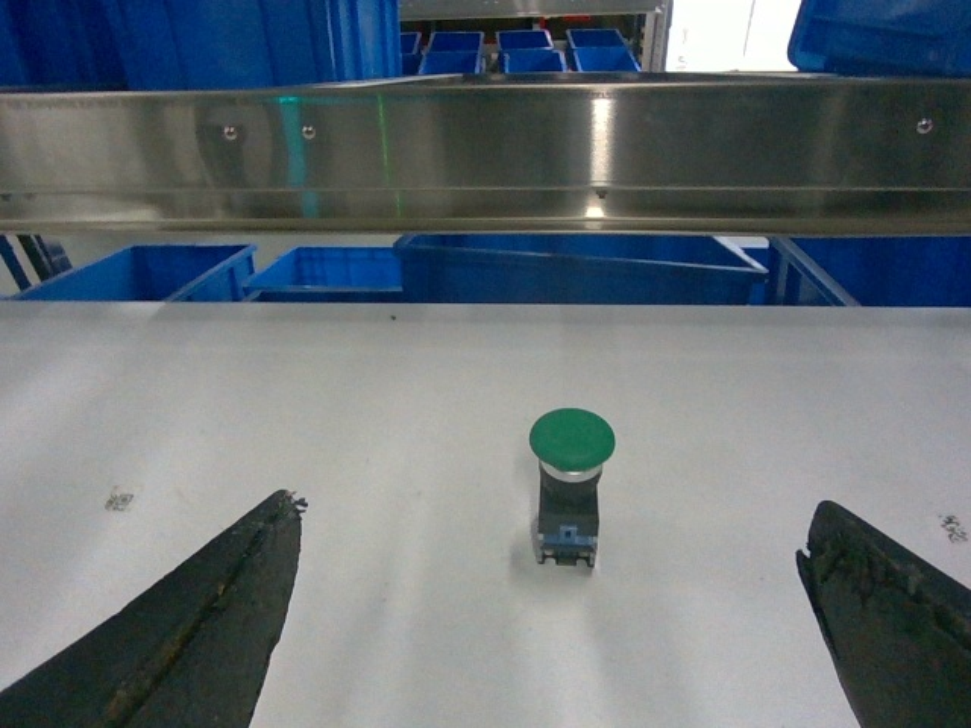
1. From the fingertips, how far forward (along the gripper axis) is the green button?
149 mm
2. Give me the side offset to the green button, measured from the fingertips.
23 mm to the right
